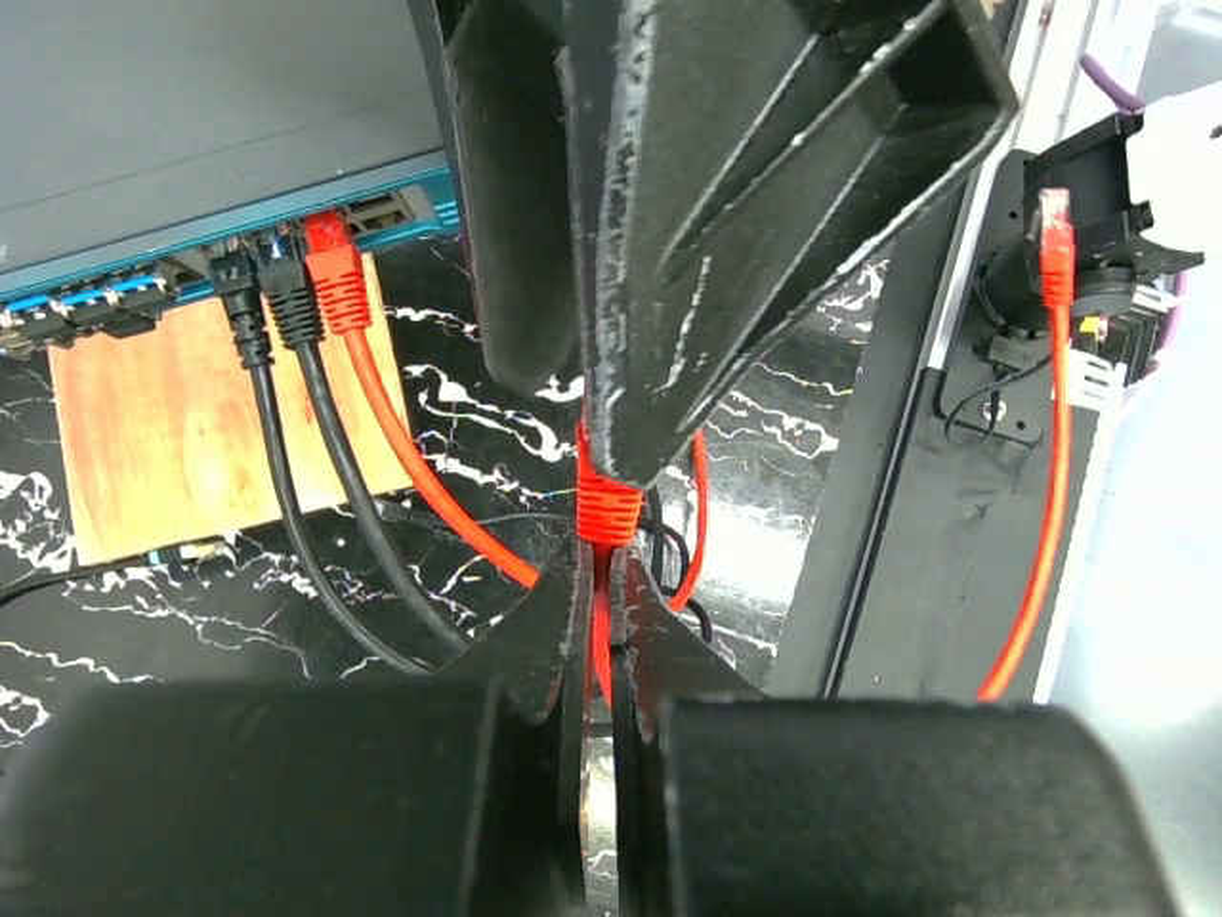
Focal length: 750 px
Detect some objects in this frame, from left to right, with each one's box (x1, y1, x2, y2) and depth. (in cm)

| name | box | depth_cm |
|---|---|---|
| wooden board | [50, 256, 411, 564] | 48.2 |
| black ethernet cable | [212, 252, 430, 674] | 20.6 |
| black ethernet cable | [260, 246, 468, 655] | 20.4 |

